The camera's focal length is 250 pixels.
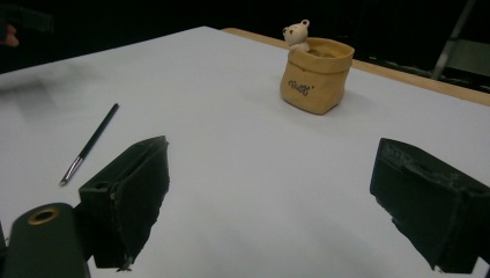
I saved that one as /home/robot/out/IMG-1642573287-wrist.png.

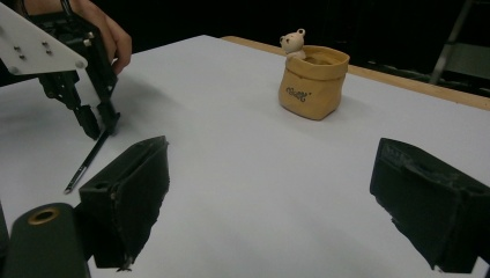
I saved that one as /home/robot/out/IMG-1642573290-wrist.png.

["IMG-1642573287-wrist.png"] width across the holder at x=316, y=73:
3.0 inches
